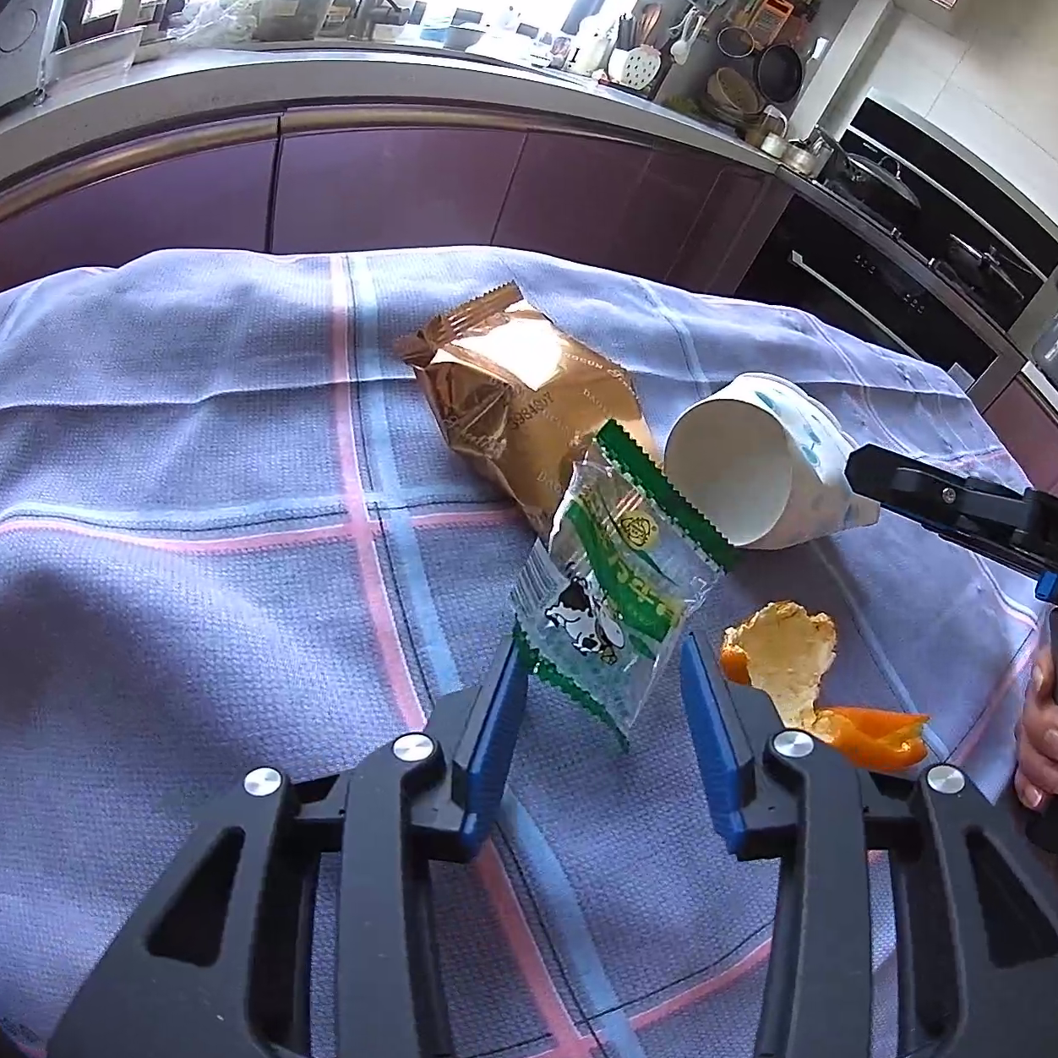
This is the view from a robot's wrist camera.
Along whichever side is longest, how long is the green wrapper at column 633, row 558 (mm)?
52 mm
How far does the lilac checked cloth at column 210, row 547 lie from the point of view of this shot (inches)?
4.3 in
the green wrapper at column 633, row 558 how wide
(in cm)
3.5 cm
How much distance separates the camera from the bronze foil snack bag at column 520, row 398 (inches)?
6.0 in
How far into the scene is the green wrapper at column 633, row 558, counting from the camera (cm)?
11.3 cm
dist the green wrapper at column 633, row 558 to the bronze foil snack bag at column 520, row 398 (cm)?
6.7 cm
